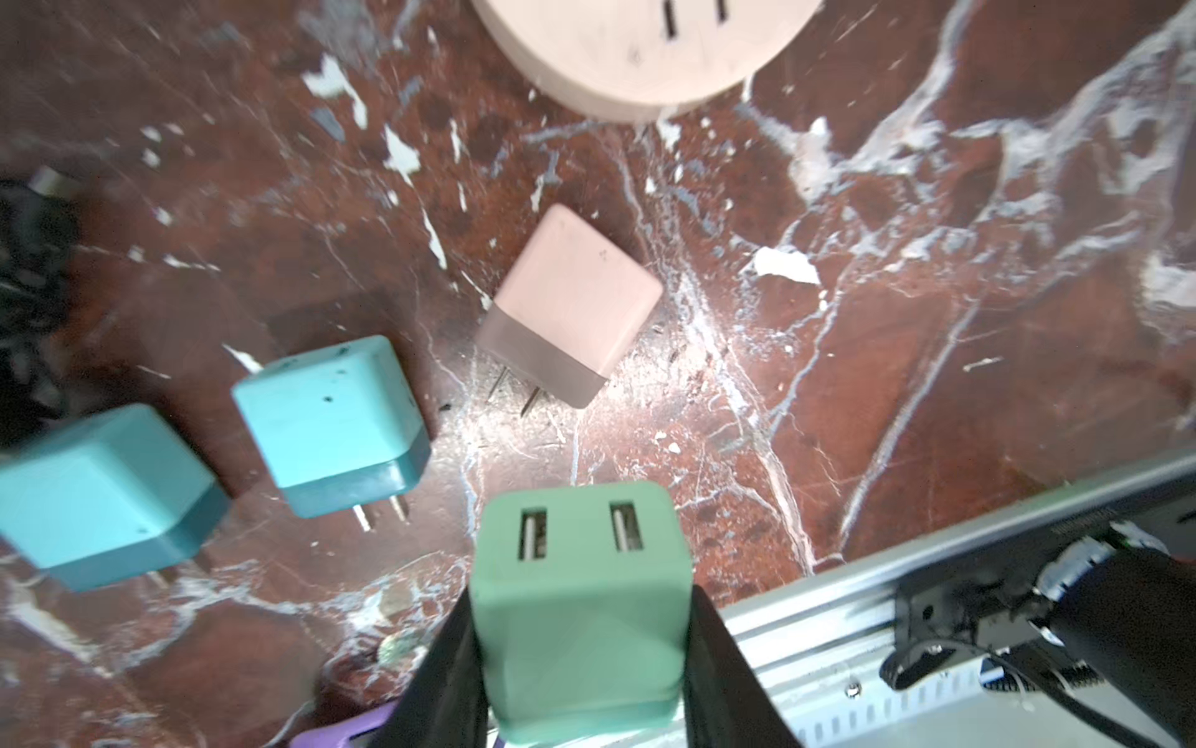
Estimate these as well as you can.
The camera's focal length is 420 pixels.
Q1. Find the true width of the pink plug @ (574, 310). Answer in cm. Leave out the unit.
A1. 4.0

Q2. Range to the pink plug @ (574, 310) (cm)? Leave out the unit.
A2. 12.2

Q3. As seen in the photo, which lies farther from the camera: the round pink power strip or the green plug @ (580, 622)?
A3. round pink power strip

